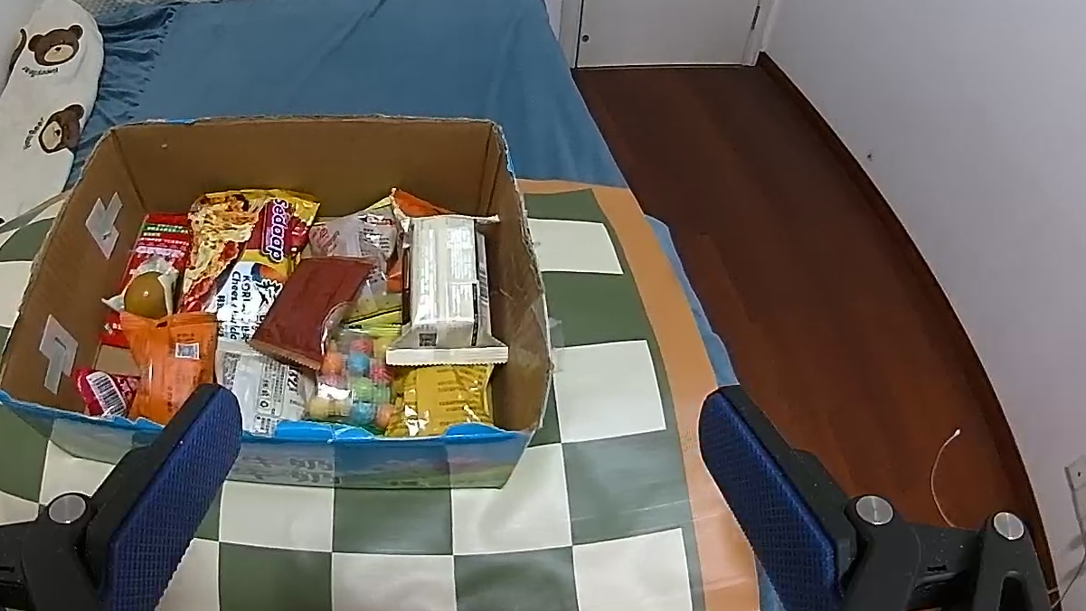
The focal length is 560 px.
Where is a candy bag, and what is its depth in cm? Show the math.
Position in the image: (434, 397)
Opposite edges: (396, 400), (490, 400)
Size in the image = 490 - 396 = 94 px
Physical size ≈ 7.4 cm
Distance from the camera = focal length * physical size / size in the image = 560 * 7.4 / 94 = 44.1 cm
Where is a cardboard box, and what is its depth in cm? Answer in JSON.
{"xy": [143, 168], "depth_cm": 53.7}
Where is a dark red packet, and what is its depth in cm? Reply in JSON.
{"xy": [314, 299], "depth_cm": 46.5}
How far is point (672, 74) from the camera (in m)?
2.460
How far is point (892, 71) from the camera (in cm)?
166.9
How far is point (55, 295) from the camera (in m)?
0.411
